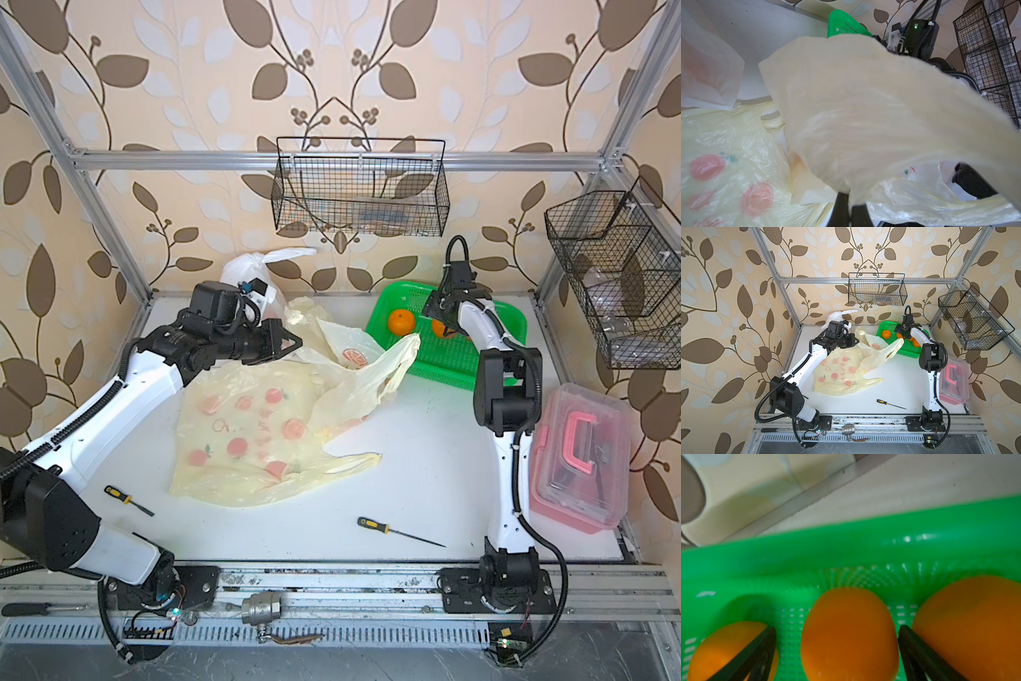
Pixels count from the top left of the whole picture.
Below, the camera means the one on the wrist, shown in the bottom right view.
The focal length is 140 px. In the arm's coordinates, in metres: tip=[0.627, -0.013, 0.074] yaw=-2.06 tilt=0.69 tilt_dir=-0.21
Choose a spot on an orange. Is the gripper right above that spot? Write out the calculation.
Orange: pixel (848, 640)
Where the gripper would land: (836, 634)
Offset right in the picture ~ 0.009 m
Offset up in the picture ~ -0.001 m
Picture right, in the arm's axes = (cos(yaw), sin(yaw)) = (cos(-2.06), sin(-2.06)) = (-0.470, -0.883)
Picture up, in the arm's axes = (-sin(yaw), cos(yaw)) = (0.883, -0.470)
Move = offset right * picture right + offset up * picture up = 0.009 * (-0.470, -0.883) + (-0.001) * (0.883, -0.470) = (-0.005, -0.007) m
Goal = tip + move = (0.627, -0.013) + (-0.005, -0.007) = (0.622, -0.020) m
Length of the move = sqrt((-0.005)**2 + (-0.007)**2) = 0.009 m
Lined up (within 0.02 m)? 0.009 < 0.02, so yes
